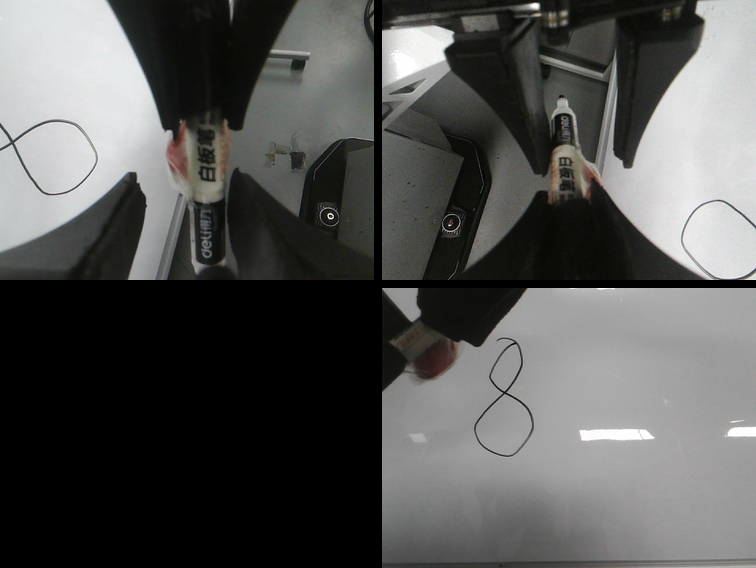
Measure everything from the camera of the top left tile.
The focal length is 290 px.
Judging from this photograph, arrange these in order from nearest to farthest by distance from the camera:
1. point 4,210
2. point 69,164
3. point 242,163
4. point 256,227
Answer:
point 256,227, point 4,210, point 69,164, point 242,163

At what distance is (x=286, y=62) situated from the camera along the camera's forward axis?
1.391 m

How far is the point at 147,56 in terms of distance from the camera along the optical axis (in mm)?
87

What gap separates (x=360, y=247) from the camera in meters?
0.663

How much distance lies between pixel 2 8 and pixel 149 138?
0.217m

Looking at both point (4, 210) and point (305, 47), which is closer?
point (4, 210)

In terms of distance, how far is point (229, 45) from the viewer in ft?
0.303

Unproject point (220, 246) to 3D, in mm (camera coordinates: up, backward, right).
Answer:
(-55, -134, 15)

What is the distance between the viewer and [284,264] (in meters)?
0.073

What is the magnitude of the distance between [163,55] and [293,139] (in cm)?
123.6

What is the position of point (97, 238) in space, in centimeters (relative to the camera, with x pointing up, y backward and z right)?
(-3.1, -7.9, -2.5)

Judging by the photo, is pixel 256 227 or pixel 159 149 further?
pixel 159 149

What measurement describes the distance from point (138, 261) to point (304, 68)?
1.243 m

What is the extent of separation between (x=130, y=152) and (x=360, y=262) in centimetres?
32.9

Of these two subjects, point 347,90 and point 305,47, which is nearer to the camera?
point 347,90

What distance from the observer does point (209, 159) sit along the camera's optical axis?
4.57 inches

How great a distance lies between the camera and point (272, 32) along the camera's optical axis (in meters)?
0.090

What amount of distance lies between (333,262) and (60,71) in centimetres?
32.1

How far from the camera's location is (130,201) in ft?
0.365

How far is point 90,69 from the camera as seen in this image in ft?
1.116

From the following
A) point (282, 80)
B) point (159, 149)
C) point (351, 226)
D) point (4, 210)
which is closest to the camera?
point (4, 210)

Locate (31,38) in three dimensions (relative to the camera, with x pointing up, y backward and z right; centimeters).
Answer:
(9.3, -30.2, -16.3)

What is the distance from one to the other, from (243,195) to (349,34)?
153.3 cm
